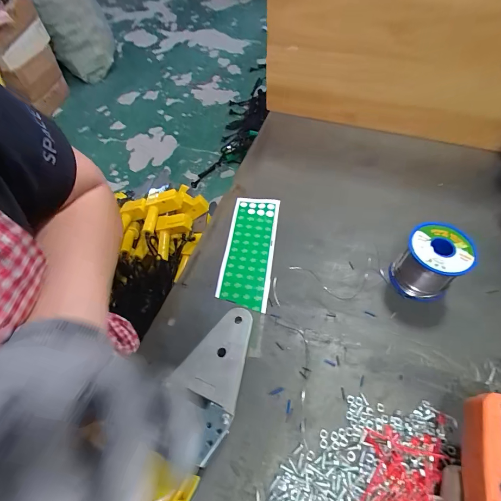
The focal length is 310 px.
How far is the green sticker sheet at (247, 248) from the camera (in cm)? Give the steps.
Opposite edges: (258, 198), (240, 306)
True span ≈ 14.2 cm
Span in pixels = √((258 - 240)² + (306 - 198)²) = 109 px
Depth = focal length × true span / span in pixels = 310 × 14.2 / 109 = 40.4 cm
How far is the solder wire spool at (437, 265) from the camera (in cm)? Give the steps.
Opposite edges: (399, 292), (461, 230)
True span ≈ 9.8 cm
Span in pixels = √((461 - 399)² + (292 - 230)²) = 88 px
Depth = focal length × true span / span in pixels = 310 × 9.8 / 88 = 34.5 cm
